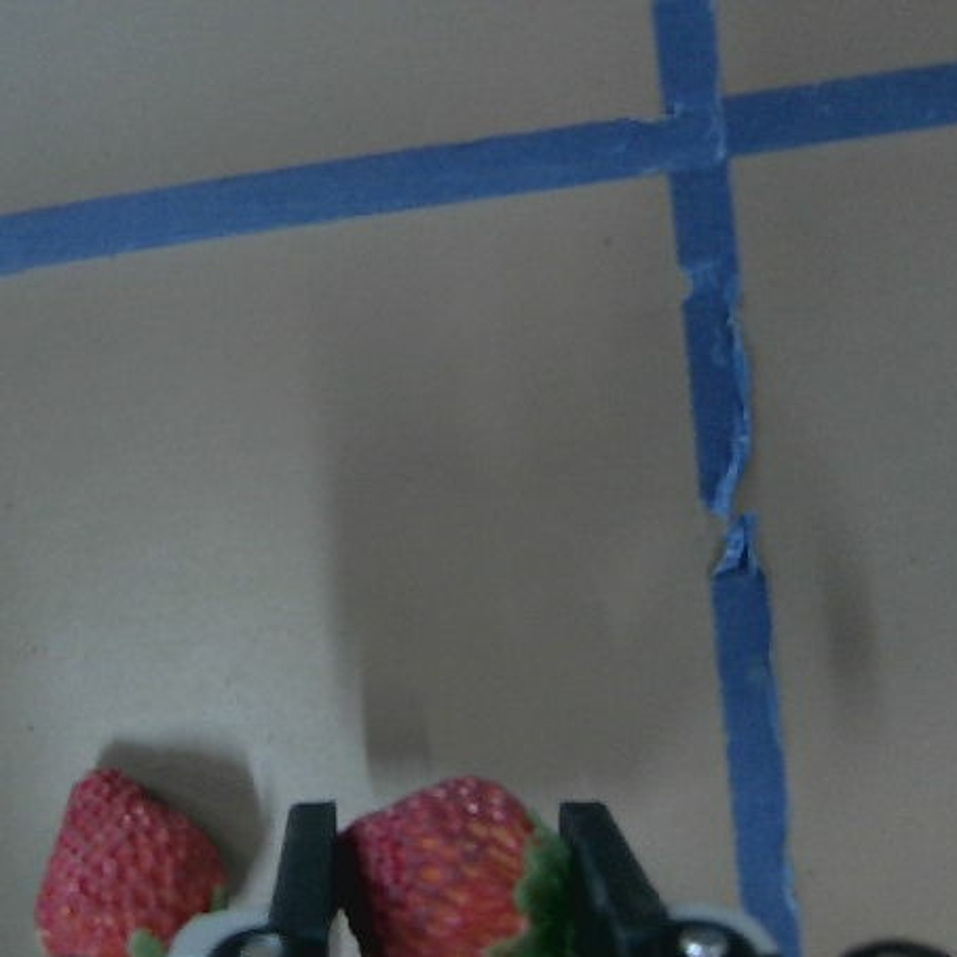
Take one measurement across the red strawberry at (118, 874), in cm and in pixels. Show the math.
Physical size ≈ 2.8 cm
Edge pixels: (53, 853), (214, 905)
Size in pixels = sqrt((214 - 53)^2 + (905 - 853)^2) = 169 px
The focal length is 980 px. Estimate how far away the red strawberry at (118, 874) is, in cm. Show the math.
Depth = focal length * physical size / size in pixels = 980 * 2.8 / 169 = 16.2 cm
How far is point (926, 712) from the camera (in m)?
0.168
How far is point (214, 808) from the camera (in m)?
0.180
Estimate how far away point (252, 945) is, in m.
0.112
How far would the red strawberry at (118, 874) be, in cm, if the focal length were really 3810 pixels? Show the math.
Depth = focal length * physical size / size in pixels = 3810 * 2.8 / 169 = 63.1 cm
